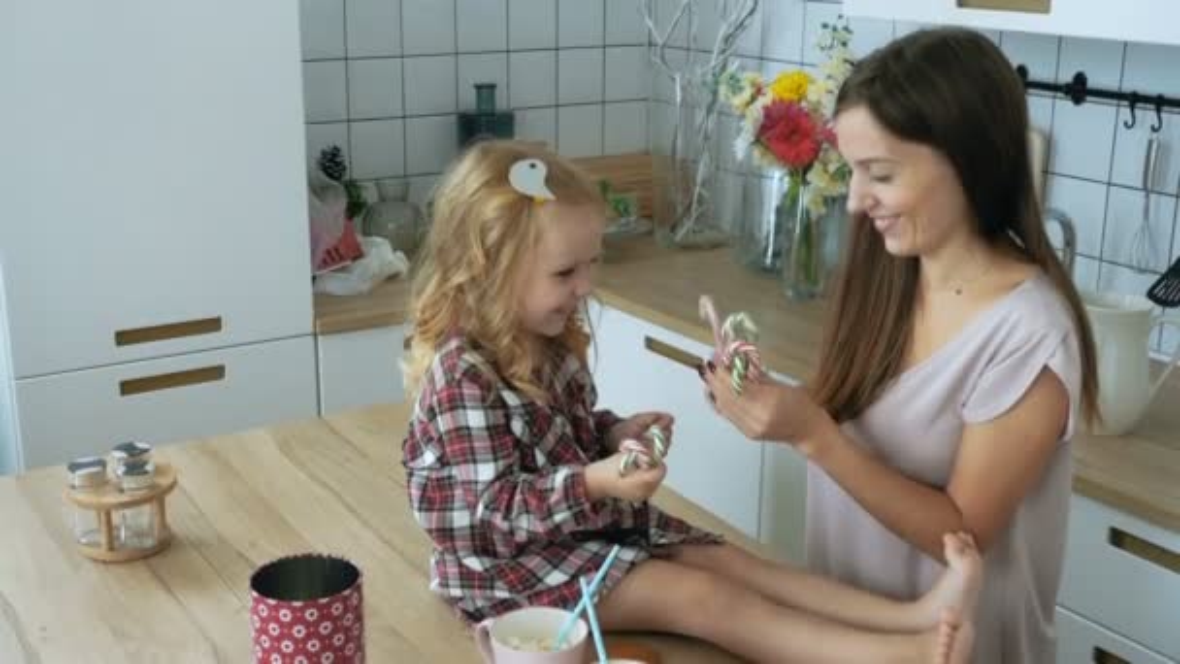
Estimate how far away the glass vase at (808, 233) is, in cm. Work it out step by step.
Edges: (808, 183), (803, 299)
Real size ≈ 22.9 cm
Size in the image = √((808 − 803)² + (299 − 183)²) = 116 px
Focal length ≈ 1370 px
Depth = focal length × real size ÷ size in the image = 1370 × 22.9 ÷ 116 = 270.5 cm
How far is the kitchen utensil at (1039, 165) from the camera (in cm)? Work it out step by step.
Edges: (1039, 126), (1039, 203)
Real size ≈ 14.1 cm
Size in the image = 203 − 126 = 77 px
Depth = focal length × real size ÷ size in the image = 1370 × 14.1 ÷ 77 = 250.9 cm
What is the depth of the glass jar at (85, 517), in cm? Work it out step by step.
Edges: (87, 457), (87, 545)
Real size ≈ 10.1 cm
Size in the image = 545 − 457 = 88 px
Depth = focal length × real size ÷ size in the image = 1370 × 10.1 ÷ 88 = 157.2 cm
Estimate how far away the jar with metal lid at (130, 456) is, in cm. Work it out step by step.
Edges: (110, 461), (151, 447)
Real size ≈ 5.1 cm
Size in the image = √((151 − 110)² + (461 − 447)²) = 43 px
Depth = focal length × real size ÷ size in the image = 1370 × 5.1 ÷ 43 = 162.5 cm
